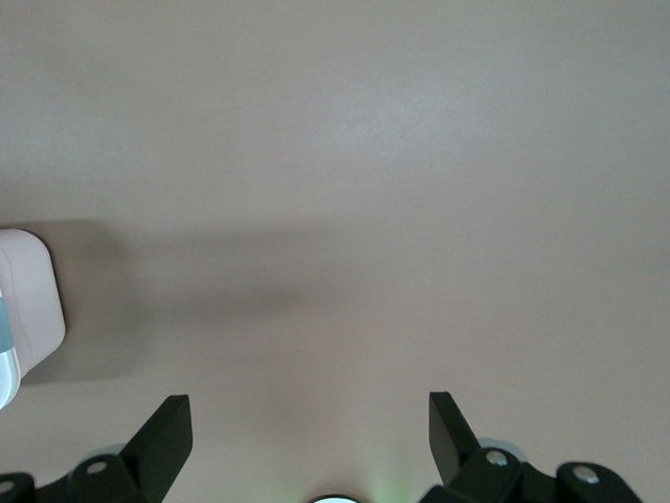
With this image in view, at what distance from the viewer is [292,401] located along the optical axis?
0.653m

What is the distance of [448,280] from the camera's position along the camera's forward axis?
606 millimetres

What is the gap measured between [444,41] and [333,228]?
0.292 m

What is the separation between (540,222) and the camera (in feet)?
1.921

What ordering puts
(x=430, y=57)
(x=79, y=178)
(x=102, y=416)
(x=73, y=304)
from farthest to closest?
(x=102, y=416) → (x=73, y=304) → (x=79, y=178) → (x=430, y=57)

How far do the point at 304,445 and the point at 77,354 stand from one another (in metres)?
0.392

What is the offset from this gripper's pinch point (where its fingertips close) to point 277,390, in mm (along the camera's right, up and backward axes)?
(-85, -160, -484)

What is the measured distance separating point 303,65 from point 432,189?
245 millimetres

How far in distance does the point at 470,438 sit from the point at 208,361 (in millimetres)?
588

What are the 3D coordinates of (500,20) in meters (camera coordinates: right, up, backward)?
(0.215, 0.306, -0.527)

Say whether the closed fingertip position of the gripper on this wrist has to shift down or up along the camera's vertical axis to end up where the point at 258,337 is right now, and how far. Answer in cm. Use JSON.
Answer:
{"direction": "down", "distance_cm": 7.2}

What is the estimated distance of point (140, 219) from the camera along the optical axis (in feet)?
1.934

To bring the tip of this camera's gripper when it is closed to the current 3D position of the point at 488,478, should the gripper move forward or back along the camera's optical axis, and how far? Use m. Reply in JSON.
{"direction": "back", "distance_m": 0.064}

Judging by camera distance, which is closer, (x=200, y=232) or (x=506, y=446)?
(x=200, y=232)

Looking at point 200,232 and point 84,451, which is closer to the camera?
point 200,232

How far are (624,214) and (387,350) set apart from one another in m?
0.400

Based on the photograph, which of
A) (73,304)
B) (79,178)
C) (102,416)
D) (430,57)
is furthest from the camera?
(102,416)

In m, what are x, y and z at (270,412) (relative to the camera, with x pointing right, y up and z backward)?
(-0.109, -0.259, -0.657)

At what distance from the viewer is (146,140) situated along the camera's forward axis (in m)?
0.565

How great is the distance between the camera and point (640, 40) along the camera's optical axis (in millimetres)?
531

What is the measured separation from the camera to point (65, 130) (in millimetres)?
563

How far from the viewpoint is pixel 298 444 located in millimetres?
671

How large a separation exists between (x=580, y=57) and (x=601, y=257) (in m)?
0.283

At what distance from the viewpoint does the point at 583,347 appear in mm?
628

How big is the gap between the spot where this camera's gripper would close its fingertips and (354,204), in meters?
0.439

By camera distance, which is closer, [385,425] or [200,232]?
[200,232]

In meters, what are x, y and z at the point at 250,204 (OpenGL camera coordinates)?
(-0.125, 0.069, -0.584)
